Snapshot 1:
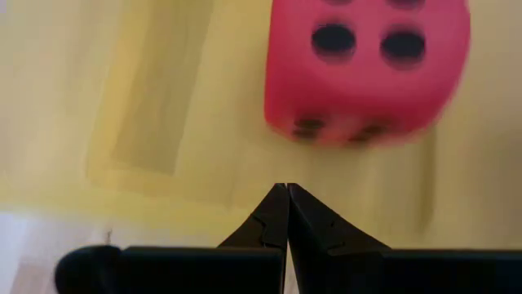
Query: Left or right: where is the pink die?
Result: right
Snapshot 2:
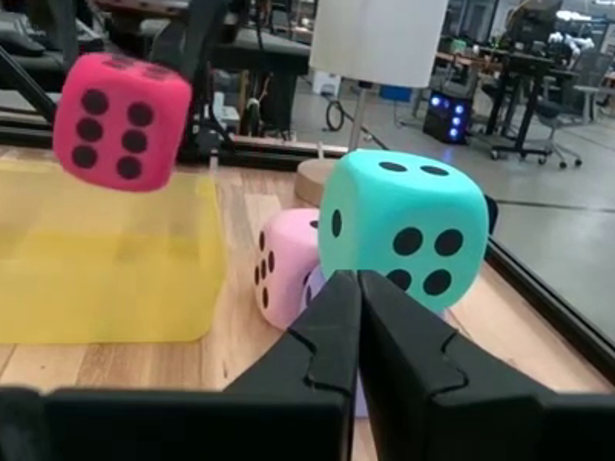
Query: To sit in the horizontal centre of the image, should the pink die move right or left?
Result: right
